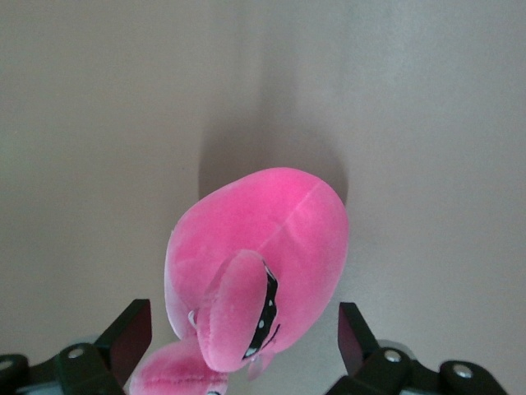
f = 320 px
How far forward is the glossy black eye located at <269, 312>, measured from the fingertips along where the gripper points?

Approx. 0.5 in

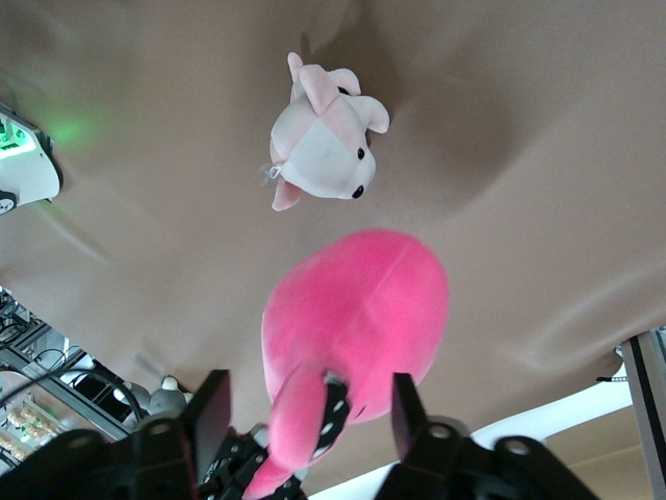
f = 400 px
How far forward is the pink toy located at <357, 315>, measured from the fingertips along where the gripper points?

Approx. 4.1 in

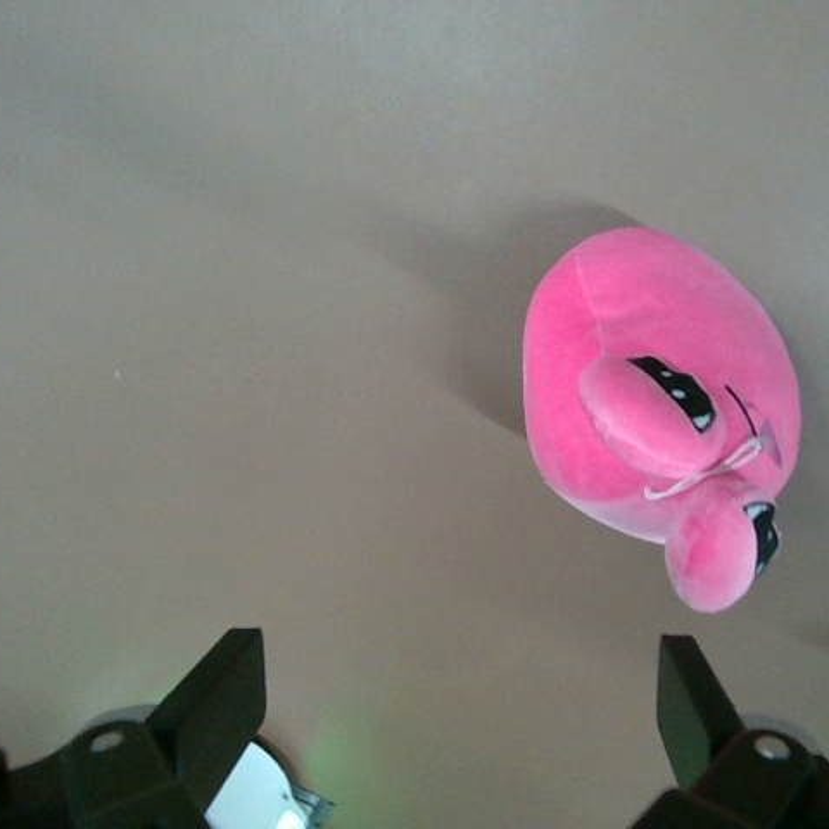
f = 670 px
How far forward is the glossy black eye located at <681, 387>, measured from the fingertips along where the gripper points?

Approx. 4.3 in

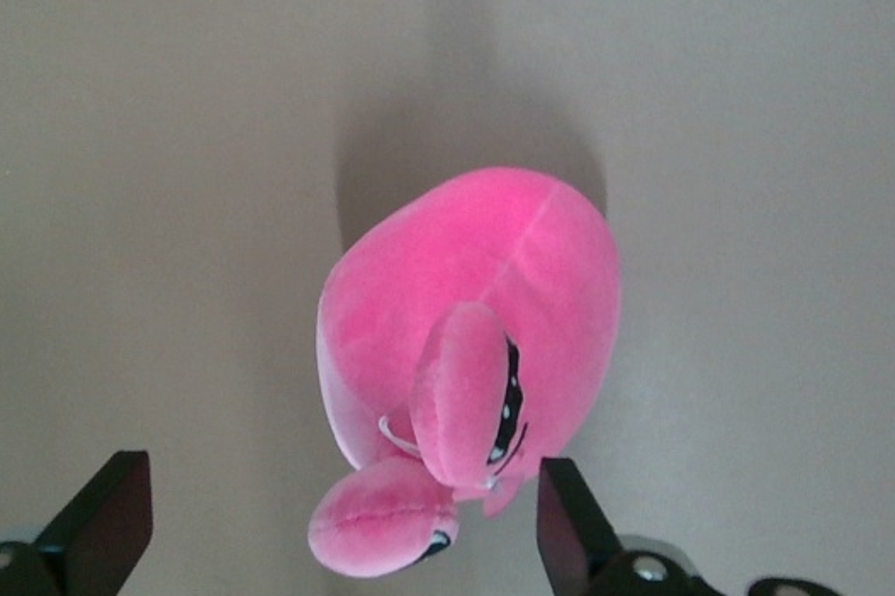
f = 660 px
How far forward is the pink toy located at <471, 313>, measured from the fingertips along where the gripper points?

Approx. 2.5 in

